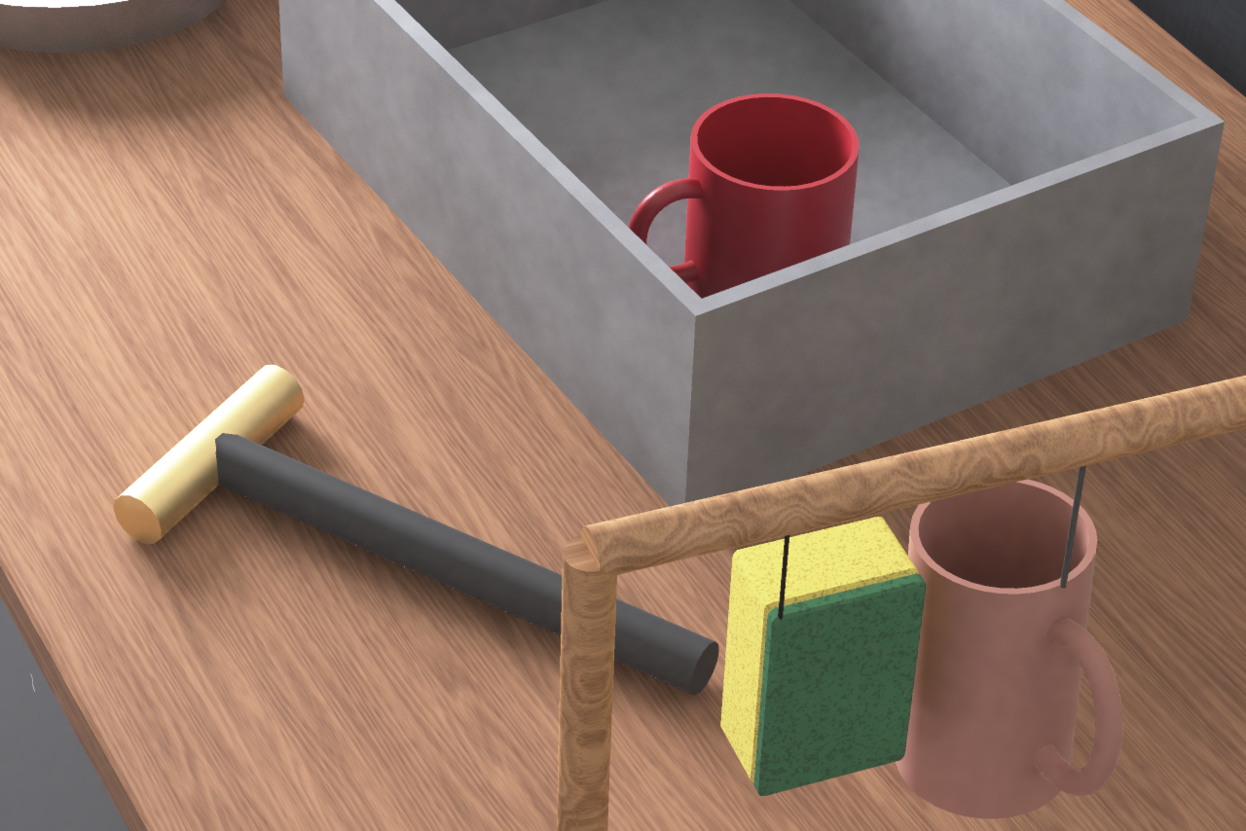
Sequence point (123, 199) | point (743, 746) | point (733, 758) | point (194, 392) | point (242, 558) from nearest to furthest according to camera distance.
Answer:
point (743, 746), point (733, 758), point (242, 558), point (194, 392), point (123, 199)

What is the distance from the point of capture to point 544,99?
166.1cm

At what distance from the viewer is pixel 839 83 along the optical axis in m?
1.68

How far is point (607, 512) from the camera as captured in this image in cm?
140.9

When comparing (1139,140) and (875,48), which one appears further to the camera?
(875,48)

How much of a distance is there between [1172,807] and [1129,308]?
310mm

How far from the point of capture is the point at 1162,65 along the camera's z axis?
1709 mm

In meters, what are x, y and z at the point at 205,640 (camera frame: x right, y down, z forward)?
(-0.182, 0.098, 1.337)

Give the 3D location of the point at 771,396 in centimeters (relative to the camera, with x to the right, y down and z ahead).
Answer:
(6.7, -0.9, 138.8)

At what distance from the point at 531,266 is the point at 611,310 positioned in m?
0.07

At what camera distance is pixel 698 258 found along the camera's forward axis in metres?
1.50

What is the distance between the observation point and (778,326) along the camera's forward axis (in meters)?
1.36

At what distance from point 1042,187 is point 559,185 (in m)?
0.22

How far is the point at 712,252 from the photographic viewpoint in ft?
4.89

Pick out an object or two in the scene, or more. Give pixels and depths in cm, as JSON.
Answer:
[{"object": "sponge", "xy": [822, 655], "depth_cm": 106.2}, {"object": "mug", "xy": [1006, 655], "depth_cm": 110.0}]

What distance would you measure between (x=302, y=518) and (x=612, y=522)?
418mm

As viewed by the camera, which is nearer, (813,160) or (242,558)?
(242,558)

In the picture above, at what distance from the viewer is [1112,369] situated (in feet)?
4.92
